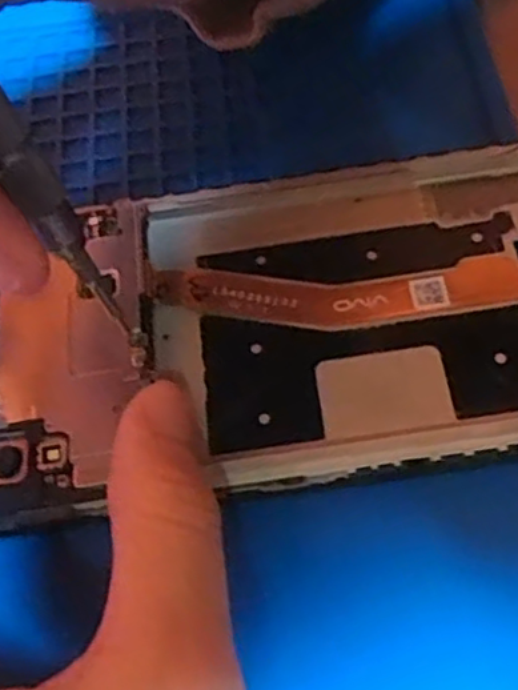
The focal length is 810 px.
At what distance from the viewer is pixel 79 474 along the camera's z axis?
14.6 centimetres

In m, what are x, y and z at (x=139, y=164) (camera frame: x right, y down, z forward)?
(-0.028, -0.042, 0.192)

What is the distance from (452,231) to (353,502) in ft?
0.20

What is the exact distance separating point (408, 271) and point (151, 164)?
68 millimetres

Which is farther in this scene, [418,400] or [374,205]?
[374,205]

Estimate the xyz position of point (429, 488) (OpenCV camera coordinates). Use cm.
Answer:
(3.1, 2.6, 14.3)

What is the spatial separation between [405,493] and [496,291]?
0.150 feet

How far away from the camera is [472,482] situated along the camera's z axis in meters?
0.14

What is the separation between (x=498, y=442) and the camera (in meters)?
0.14

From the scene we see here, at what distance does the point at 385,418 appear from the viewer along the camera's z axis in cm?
14.8

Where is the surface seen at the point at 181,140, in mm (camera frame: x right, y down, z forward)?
(-18, -48, 195)

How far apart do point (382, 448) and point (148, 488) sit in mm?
43

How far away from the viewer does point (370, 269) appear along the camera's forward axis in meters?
0.17

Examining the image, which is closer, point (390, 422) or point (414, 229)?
point (390, 422)

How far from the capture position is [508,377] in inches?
5.88

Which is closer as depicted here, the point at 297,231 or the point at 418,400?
the point at 418,400

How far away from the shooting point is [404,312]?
0.524 ft

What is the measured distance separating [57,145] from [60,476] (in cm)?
8.9

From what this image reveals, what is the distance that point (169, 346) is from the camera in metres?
0.16

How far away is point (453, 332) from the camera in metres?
0.16
